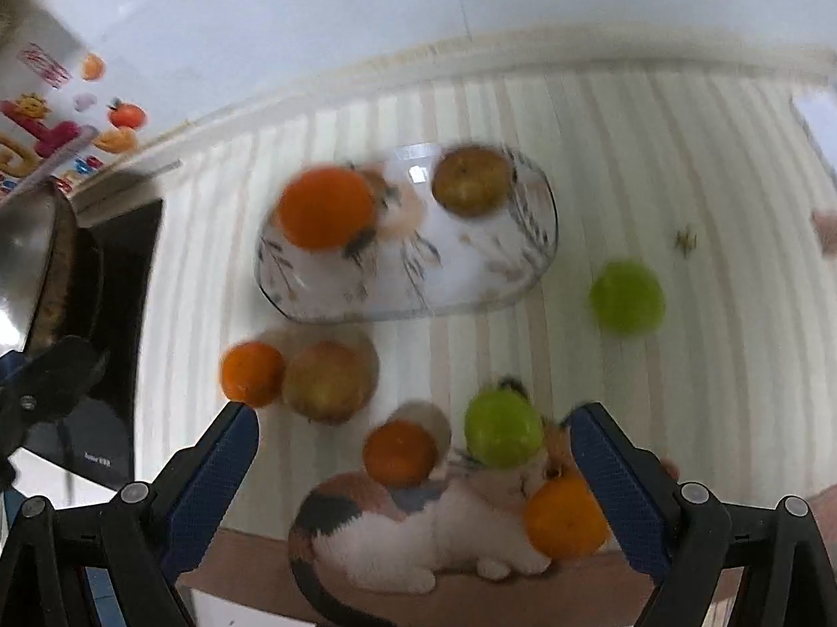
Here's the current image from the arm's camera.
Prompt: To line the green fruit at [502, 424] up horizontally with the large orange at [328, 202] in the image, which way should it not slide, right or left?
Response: right

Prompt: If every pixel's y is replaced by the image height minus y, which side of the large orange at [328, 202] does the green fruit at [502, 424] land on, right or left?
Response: right

